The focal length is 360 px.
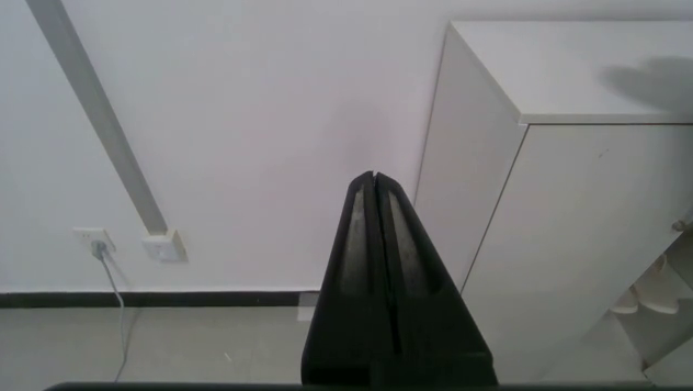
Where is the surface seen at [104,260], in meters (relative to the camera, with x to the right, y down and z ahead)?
(-0.590, 0.159, 0.867)

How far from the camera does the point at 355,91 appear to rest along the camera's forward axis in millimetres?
601

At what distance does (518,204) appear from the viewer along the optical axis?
1.248ft

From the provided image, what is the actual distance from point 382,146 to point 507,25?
27.5 cm

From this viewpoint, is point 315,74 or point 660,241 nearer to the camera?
point 660,241

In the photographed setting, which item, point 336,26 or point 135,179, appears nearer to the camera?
point 336,26

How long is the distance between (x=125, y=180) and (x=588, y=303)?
82.8 centimetres

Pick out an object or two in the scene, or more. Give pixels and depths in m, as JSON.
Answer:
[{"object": "white cabinet", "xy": [566, 227], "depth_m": 0.414}]

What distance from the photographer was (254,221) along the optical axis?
79.7cm

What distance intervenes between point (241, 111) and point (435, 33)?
13.31 inches

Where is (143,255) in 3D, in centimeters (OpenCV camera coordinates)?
(-49.5, 14.5, 86.6)

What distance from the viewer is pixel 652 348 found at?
2.459ft

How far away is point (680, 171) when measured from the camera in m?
0.366

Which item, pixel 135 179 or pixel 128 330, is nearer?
pixel 135 179

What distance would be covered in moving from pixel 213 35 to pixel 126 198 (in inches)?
16.12

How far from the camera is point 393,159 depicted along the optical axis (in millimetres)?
695

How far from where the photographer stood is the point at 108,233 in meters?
0.815

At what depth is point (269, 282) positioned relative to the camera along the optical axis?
95.3 centimetres
